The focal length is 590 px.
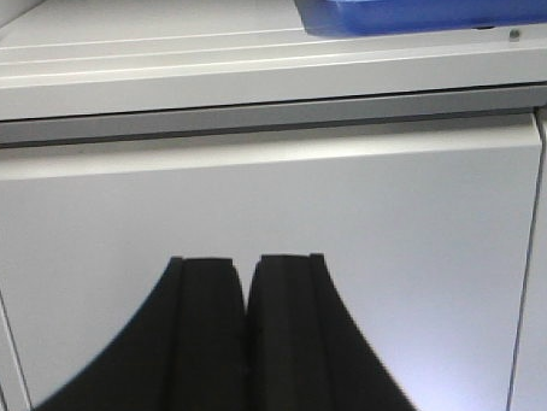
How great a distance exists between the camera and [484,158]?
0.464 m

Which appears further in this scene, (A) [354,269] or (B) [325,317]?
(A) [354,269]

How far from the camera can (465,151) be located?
45.9cm

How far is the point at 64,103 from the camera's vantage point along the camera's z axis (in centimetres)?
41.6

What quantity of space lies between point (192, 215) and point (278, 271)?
1.207 ft

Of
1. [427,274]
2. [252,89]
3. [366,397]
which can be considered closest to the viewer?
[366,397]

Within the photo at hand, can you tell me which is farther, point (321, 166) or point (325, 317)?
point (321, 166)

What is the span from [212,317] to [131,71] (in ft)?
1.185

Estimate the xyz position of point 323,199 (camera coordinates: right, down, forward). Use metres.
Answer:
(0.039, -0.005, 0.469)

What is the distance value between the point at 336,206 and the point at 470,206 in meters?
0.107

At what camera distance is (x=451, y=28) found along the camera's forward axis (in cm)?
44.8

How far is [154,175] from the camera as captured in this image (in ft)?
1.469

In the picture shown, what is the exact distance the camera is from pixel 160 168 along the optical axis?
1.460 feet

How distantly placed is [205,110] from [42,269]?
19.1 centimetres

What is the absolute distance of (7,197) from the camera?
1.473 ft

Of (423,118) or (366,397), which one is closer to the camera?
(366,397)

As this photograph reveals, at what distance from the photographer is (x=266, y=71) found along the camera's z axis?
41.3 centimetres

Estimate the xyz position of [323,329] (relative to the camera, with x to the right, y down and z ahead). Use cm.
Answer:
(0.7, 1.8, 9.1)

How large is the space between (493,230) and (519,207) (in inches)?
1.08

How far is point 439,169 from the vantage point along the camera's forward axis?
18.32 inches

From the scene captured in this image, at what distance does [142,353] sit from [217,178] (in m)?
0.373

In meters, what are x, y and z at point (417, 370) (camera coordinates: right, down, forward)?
(0.130, 0.148, 0.569)

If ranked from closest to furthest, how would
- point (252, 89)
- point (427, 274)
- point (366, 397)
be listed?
point (366, 397), point (252, 89), point (427, 274)
